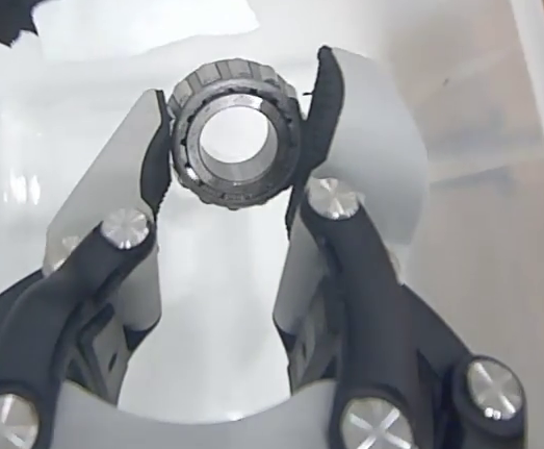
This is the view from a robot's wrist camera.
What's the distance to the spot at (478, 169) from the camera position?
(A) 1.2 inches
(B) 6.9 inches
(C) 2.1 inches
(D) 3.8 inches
B

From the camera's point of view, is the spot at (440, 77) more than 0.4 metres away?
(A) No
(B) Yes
A

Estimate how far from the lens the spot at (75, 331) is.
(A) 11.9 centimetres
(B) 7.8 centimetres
B

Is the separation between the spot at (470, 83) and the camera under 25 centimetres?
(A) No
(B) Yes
B

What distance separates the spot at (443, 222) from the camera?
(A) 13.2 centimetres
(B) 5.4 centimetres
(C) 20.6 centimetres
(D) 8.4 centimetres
C

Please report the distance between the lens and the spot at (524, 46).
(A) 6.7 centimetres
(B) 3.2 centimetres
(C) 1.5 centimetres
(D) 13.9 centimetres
D

